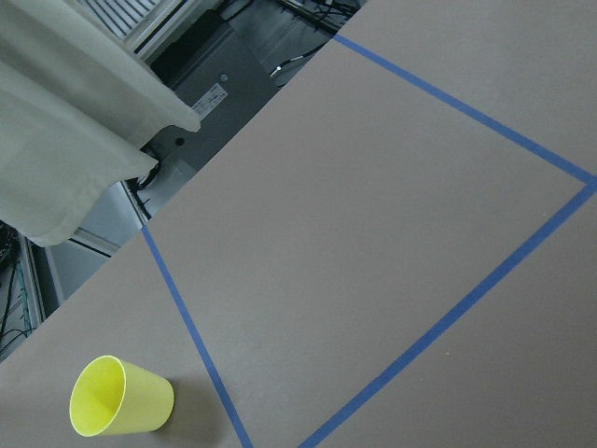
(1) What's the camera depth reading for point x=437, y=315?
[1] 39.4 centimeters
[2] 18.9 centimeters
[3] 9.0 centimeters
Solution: 1
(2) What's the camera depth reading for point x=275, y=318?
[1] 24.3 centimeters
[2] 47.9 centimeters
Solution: 2
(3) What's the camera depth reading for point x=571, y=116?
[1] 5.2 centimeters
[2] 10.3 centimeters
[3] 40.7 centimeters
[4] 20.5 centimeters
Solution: 3
